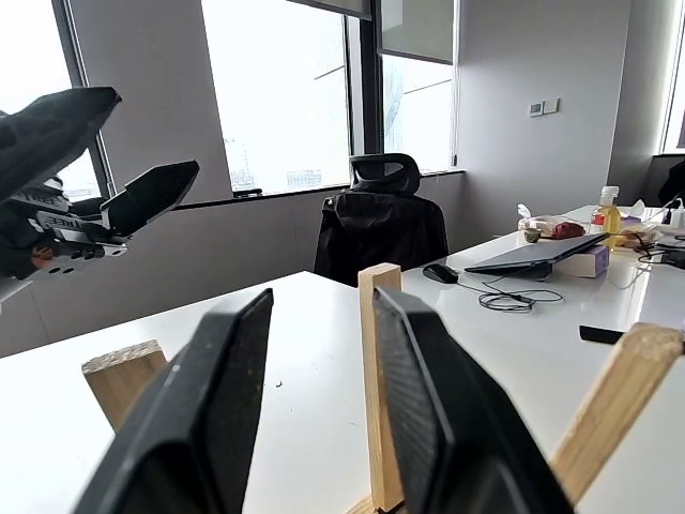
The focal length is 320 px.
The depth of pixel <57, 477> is 0.375 metres.
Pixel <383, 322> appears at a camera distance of 0.089 metres.
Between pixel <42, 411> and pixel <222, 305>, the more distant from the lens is pixel <42, 411>.
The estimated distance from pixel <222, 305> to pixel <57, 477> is 0.473 metres.
